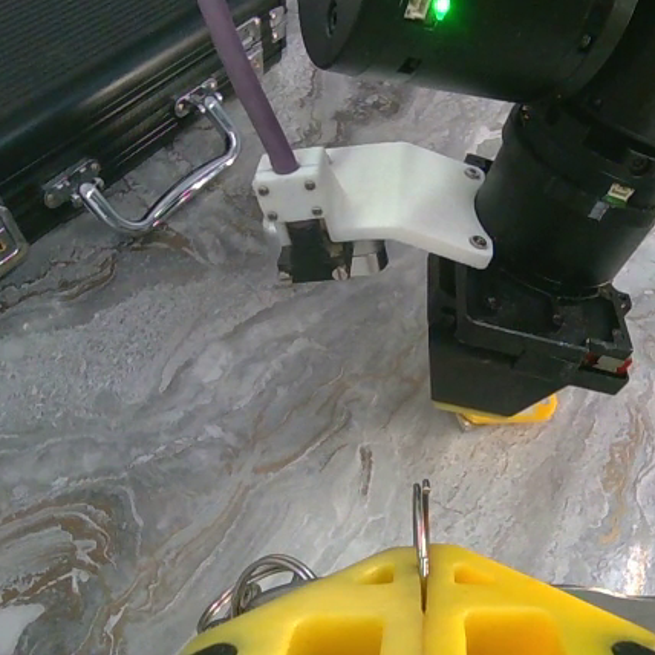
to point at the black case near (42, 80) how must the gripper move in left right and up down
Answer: left: 186 mm, up: 68 mm
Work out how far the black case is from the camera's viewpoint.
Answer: ~291 mm
